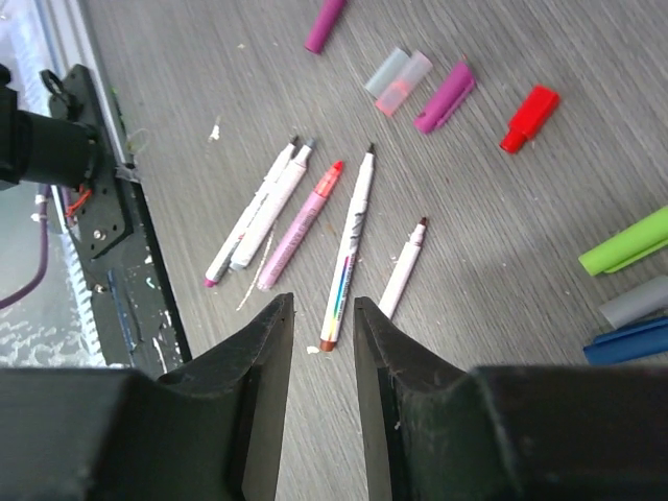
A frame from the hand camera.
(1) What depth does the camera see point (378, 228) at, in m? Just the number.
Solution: 0.257
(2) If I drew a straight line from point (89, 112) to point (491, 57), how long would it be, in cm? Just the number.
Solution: 37.9
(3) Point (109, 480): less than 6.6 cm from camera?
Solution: yes
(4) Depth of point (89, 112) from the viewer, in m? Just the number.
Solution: 0.408
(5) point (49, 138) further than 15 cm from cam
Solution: yes
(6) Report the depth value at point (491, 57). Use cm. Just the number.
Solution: 22.4
